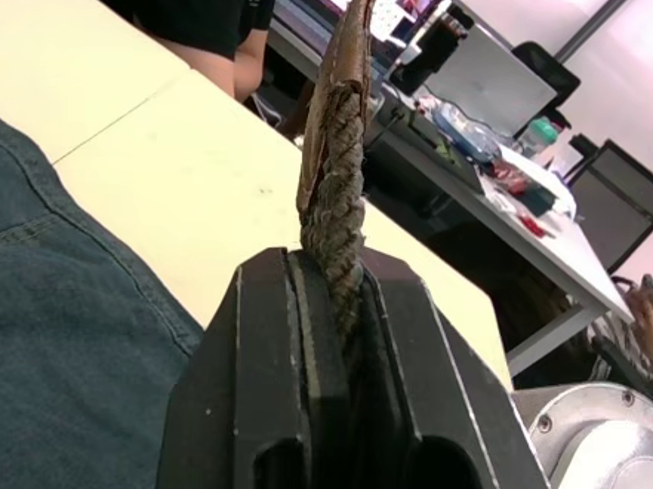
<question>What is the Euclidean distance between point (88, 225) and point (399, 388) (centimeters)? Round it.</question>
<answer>30</answer>
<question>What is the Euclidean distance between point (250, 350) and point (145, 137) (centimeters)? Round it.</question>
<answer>45</answer>
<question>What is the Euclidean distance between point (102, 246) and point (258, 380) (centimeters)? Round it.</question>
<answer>29</answer>
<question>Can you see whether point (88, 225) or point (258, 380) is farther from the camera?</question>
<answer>point (88, 225)</answer>
